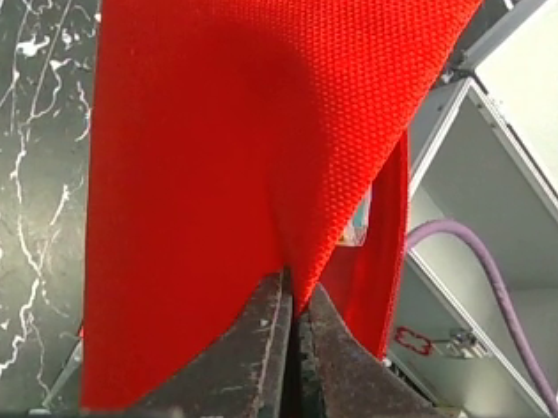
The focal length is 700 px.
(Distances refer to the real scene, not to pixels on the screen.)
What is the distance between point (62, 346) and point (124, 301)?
26.5 centimetres

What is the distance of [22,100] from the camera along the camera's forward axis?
17.09 inches

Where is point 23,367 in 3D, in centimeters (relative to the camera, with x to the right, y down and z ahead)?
(-15.1, 9.4, 41.5)

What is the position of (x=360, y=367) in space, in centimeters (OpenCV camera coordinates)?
(1.1, 2.1, 9.3)

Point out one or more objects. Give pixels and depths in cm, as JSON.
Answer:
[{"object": "red pouch", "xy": [245, 110], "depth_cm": 14.8}]

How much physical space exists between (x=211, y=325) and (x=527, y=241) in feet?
1.723

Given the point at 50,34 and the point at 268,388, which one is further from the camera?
the point at 50,34

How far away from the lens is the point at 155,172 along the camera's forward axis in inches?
6.69

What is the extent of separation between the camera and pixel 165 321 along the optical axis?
175 mm

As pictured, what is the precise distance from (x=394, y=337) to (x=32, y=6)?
363 millimetres

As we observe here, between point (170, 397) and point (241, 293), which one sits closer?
point (170, 397)

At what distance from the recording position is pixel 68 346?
432 millimetres

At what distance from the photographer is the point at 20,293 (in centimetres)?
41.8

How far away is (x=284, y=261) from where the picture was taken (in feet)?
0.455

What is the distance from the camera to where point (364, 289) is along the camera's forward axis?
198 mm

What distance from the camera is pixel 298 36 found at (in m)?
0.135

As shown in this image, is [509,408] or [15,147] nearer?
[15,147]
